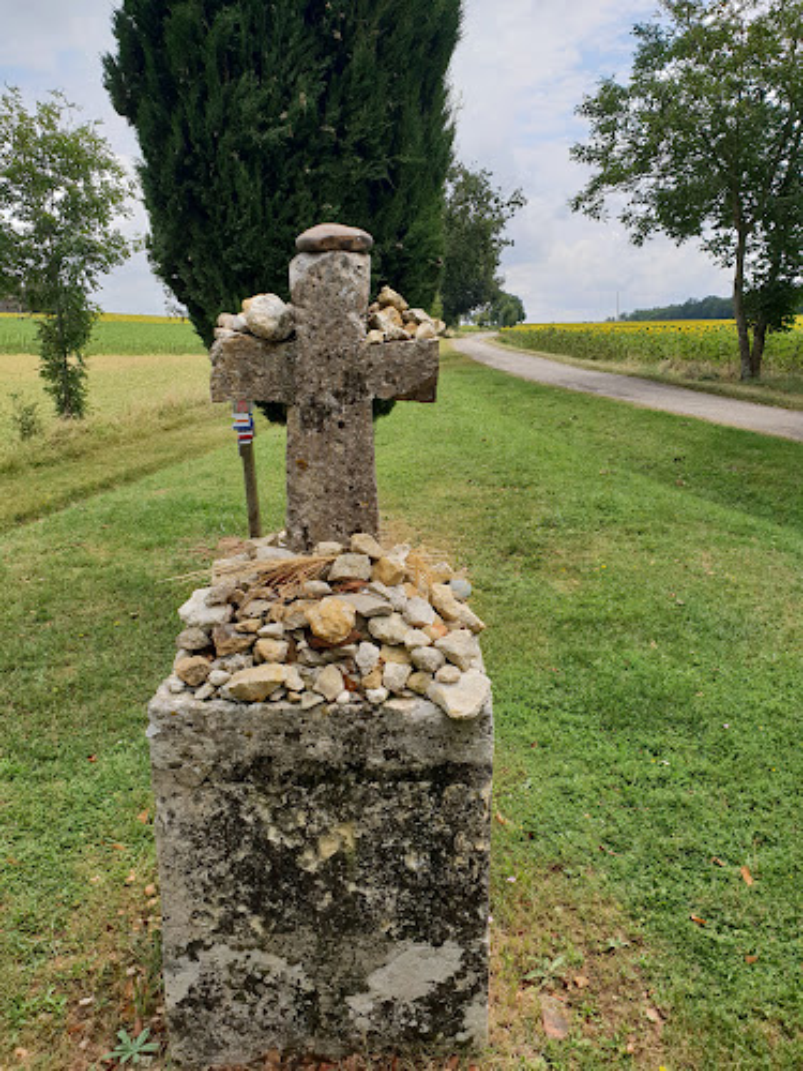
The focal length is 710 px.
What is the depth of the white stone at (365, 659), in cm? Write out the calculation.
Edge pixels: (365, 641), (365, 676)
Real span ≈ 13.1 cm
Span in pixels = 676 - 641 = 35 px
Depth = focal length · real span / span in pixels = 710 · 13.1 / 35 = 265.7 cm
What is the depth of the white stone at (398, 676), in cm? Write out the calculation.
Edge pixels: (396, 662), (396, 695)
Real span ≈ 11.9 cm
Span in pixels = 695 - 662 = 33 px
Depth = focal length · real span / span in pixels = 710 · 11.9 / 33 = 256.0 cm
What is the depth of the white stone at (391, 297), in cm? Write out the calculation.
Edge pixels: (380, 290), (407, 309)
Real span ≈ 16.4 cm
Span in pixels = √((407 - 380)² + (309 - 290)²) = 33 px
Depth = focal length · real span / span in pixels = 710 · 16.4 / 33 = 352.8 cm
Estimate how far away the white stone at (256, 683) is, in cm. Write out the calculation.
Edge pixels: (224, 689), (286, 678)
Real span ≈ 22.3 cm
Span in pixels = √((286 - 224)² + (689 - 678)²) = 63 px
Depth = focal length · real span / span in pixels = 710 · 22.3 / 63 = 251.3 cm
